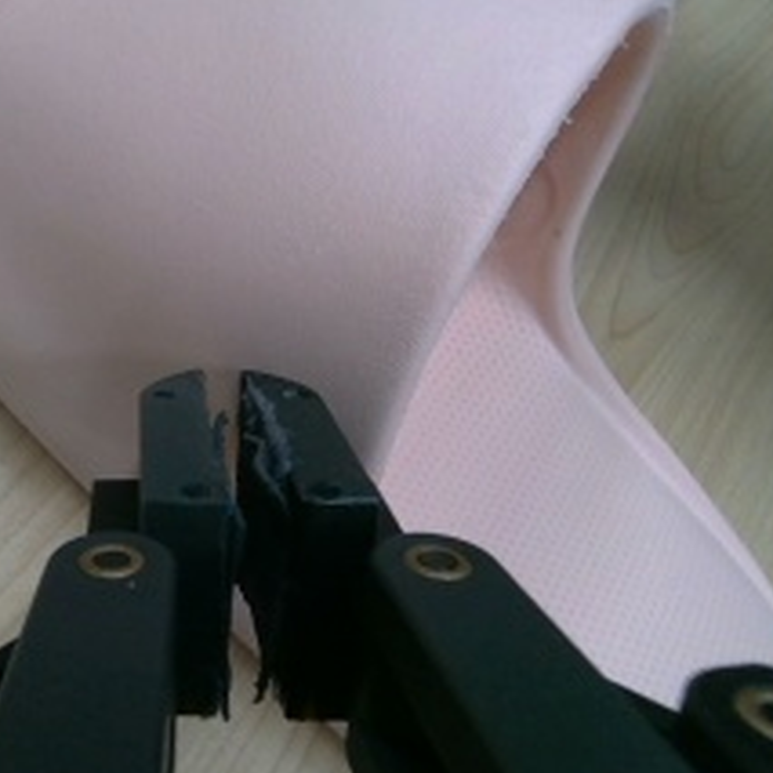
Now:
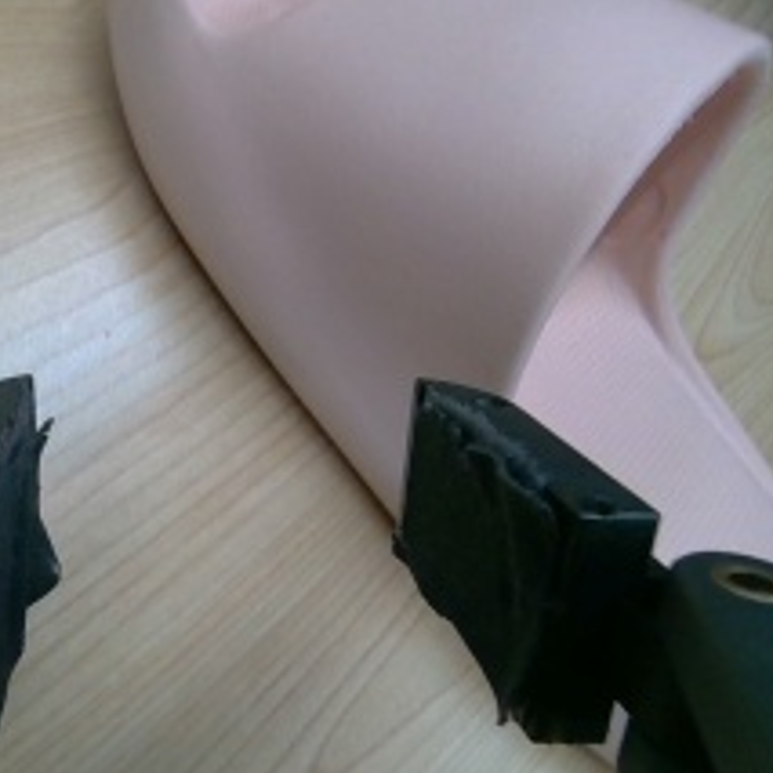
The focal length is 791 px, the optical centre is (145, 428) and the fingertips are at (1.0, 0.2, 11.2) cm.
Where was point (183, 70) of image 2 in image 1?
out of view
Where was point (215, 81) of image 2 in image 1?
out of view
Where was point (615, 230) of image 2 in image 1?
[497, 228]
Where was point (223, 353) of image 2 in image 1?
[8, 468]
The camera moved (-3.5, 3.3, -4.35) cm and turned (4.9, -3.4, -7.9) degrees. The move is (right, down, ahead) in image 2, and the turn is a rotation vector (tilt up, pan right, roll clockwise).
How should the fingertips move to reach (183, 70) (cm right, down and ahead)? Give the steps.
In image 1: out of view, so can't triangulate
Estimated depth ≈ 16.8 cm
Right of the camera = (x - centre x) * depth / focal length = (183 - 145) * 16.8 / 791 = 0.8 cm
Down from the camera = (y - centre y) * depth / focal length = (70 - 428) * 16.8 / 791 = -7.6 cm
Offset = (right, down, depth) - fingertips = (0.8, -7.6, 16.8) - (1.0, 0.2, 11.2) = (-0.2, -7.8, 5.6) cm
Would the fingertips close on that exact spot? no
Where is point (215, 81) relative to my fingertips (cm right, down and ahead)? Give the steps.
In image 1: out of view, so can't triangulate
Estimated depth ≈ 16.5 cm
Right of the camera = (x - centre x) * depth / focal length = (215 - 145) * 16.5 / 791 = 1.5 cm
Down from the camera = (y - centre y) * depth / focal length = (81 - 428) * 16.5 / 791 = -7.2 cm
Offset = (right, down, depth) - fingertips = (1.5, -7.2, 16.5) - (1.0, 0.2, 11.2) = (0.5, -7.4, 5.3) cm
Would the fingertips close on that exact spot? no
